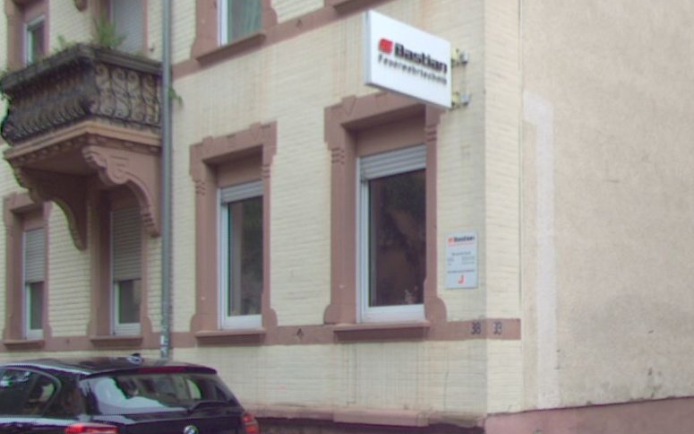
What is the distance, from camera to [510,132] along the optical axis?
8412 mm

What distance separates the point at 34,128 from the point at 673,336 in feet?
28.7

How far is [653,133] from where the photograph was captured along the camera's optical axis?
10126 mm

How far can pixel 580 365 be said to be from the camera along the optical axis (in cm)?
877

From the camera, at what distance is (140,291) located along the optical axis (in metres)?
12.5

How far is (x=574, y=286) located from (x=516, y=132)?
64.6 inches

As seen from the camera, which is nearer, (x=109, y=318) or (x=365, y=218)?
(x=365, y=218)

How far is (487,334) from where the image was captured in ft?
25.9

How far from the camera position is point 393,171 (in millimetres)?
9378

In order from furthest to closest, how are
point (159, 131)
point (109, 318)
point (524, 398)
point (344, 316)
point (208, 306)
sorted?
point (109, 318), point (159, 131), point (208, 306), point (344, 316), point (524, 398)

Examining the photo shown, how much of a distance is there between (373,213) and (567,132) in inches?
89.9

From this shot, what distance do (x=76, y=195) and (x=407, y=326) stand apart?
6.98 metres

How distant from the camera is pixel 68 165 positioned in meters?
13.2

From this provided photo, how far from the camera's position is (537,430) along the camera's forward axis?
824 centimetres

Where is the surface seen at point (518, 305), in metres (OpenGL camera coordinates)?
(1.58, -0.78, -8.18)

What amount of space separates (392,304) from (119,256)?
4.62m

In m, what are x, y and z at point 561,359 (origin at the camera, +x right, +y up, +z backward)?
(2.10, -1.34, -8.53)

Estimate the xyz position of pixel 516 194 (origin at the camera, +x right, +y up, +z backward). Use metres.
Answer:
(1.59, 0.22, -8.35)

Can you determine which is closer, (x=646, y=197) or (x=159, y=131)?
(x=646, y=197)

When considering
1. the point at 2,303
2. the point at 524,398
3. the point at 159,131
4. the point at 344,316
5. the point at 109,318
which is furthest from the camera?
the point at 2,303

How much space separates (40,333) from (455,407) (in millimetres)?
9324

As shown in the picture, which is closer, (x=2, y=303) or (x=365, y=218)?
(x=365, y=218)

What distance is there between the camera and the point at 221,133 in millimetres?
11383
